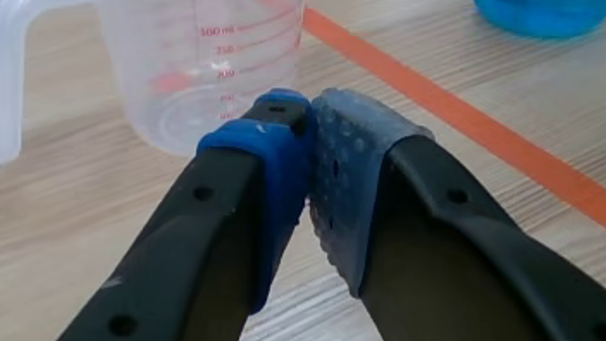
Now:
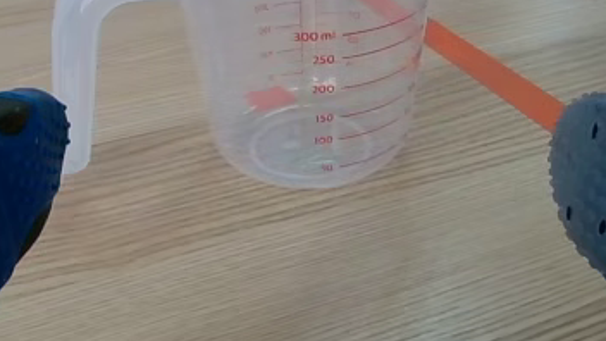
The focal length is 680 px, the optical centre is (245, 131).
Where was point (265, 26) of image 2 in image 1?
[175, 24]
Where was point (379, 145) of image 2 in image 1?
hidden
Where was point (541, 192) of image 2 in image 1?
hidden
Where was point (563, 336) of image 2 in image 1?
hidden
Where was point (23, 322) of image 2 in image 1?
out of view
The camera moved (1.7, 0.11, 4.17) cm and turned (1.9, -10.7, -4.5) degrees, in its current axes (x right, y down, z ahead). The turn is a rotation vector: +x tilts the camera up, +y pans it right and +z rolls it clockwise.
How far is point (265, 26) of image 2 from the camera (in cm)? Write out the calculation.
Same point in image 1: (175, 24)
Lens distortion: small
Without the rotation = (175, 24) rotated by (-1.9, 10.7, 4.5) degrees = (310, 47)
Disparity in x = 310 - 265 = 45 px
Pixels from centre = 310 - 245 = 65 px
Depth = (focal length * move right - pixels from centre * move ahead) / disparity = (680 * 1.7 - 65 * 4.17) / 45 = (1156 - 271.05) / 45 = 884.95 / 45 = 19.7 cm
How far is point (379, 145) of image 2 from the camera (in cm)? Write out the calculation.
Same point in image 1: hidden, so can't triangulate
Depth: about 23.4 cm
